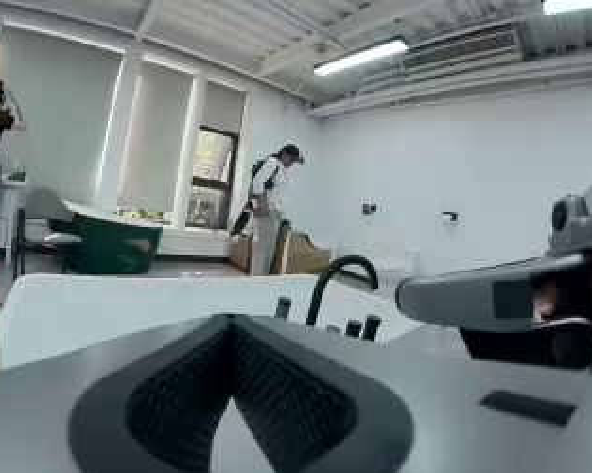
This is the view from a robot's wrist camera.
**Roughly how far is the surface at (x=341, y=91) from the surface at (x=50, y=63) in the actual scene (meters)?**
4.064 meters

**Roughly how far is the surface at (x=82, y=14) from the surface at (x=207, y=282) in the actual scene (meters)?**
3.075 meters

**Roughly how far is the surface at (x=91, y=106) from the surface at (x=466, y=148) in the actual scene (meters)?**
4.308 meters

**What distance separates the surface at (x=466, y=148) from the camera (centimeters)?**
310.5 centimeters

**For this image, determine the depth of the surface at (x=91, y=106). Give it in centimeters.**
239.0 centimeters

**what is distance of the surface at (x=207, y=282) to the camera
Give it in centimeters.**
120.5 centimeters

